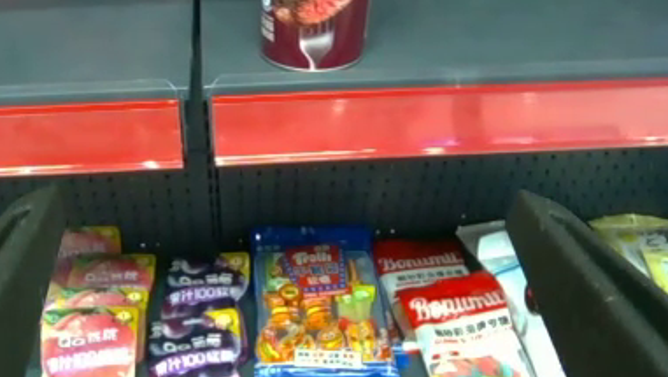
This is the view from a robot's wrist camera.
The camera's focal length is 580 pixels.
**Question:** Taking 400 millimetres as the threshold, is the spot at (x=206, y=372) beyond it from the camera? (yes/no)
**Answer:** yes

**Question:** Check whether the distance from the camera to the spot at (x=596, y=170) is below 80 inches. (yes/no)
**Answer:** yes

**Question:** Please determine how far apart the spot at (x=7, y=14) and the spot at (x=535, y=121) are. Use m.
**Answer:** 0.378 metres

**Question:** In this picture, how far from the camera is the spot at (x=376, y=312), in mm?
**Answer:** 688 millimetres

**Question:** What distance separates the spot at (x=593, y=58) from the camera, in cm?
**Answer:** 37.1 centimetres

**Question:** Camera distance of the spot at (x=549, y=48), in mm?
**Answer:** 381 millimetres

